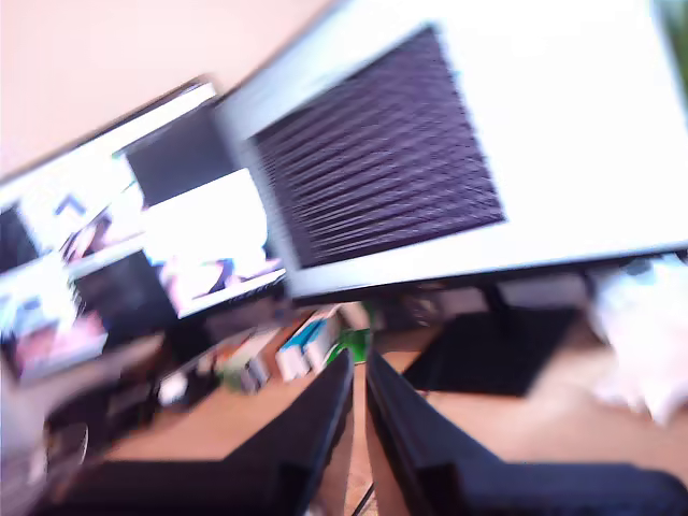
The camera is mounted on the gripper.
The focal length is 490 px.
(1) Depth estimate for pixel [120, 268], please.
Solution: roughly 34.4 inches
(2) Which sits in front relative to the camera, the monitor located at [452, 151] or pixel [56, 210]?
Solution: the monitor located at [452, 151]
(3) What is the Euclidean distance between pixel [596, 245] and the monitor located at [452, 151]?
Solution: roughly 6.2 inches
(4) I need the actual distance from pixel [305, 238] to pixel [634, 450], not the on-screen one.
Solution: roughly 17.6 inches
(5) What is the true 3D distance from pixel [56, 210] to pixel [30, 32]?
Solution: roughly 12.9 inches
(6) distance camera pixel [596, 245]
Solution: roughly 16.7 inches
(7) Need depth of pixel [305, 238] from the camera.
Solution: roughly 26.6 inches
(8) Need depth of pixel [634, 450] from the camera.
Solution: roughly 14.8 inches
